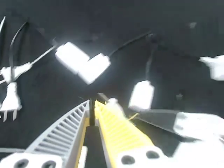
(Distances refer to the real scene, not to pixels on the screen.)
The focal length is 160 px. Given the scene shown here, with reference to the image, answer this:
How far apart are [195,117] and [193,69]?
24.8 centimetres

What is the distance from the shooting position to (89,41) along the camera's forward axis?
1.058 feet

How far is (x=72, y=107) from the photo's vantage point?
0.263 m

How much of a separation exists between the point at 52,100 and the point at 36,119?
0.037m

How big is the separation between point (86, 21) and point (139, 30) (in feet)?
0.393

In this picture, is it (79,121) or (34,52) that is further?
(34,52)

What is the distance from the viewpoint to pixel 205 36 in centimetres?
40.7

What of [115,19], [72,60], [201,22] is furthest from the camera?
[201,22]

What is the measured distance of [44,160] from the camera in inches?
2.66

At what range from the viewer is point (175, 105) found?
1.013 feet

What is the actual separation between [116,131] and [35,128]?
0.629 ft

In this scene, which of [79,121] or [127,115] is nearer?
[79,121]

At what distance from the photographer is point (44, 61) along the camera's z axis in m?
0.283

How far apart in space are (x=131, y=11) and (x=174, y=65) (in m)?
0.163

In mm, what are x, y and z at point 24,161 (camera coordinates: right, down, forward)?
(-36, 34, 68)

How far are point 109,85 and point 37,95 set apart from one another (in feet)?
0.403

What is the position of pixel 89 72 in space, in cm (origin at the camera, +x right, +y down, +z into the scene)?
(-3.1, -1.5, 27.2)

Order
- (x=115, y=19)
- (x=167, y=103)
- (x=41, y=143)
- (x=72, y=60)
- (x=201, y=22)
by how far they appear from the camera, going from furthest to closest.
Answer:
(x=201, y=22)
(x=115, y=19)
(x=167, y=103)
(x=72, y=60)
(x=41, y=143)

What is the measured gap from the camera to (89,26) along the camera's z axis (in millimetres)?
337

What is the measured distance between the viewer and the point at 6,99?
0.238 m

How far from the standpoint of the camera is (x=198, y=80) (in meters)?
0.346

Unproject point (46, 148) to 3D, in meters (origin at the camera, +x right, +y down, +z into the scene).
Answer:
(-0.030, 0.032, 0.078)

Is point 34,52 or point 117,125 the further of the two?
point 34,52
